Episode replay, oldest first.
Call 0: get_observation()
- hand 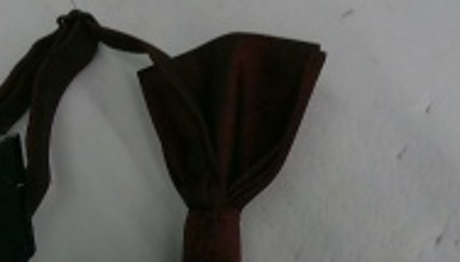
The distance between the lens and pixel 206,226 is 140 millimeters.
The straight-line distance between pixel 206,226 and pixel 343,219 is 47 millimeters.
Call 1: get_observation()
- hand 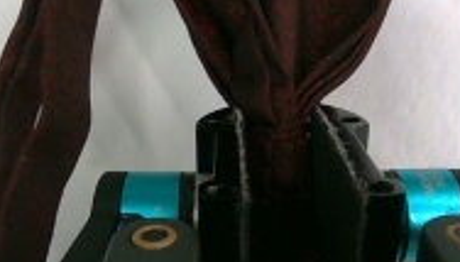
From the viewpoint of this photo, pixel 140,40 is 152 millimeters away.
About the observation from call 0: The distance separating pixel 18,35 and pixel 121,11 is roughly 36 millimeters.
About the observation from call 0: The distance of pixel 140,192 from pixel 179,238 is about 19 millimeters.
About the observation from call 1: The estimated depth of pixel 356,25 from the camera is 107 millimeters.
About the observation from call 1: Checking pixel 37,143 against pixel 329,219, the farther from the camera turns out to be pixel 37,143.
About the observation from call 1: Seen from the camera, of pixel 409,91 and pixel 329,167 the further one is pixel 409,91.
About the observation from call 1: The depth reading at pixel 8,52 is 150 millimeters.
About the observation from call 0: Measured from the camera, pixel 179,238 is 158 millimeters away.
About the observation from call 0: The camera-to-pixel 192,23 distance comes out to 184 millimeters.
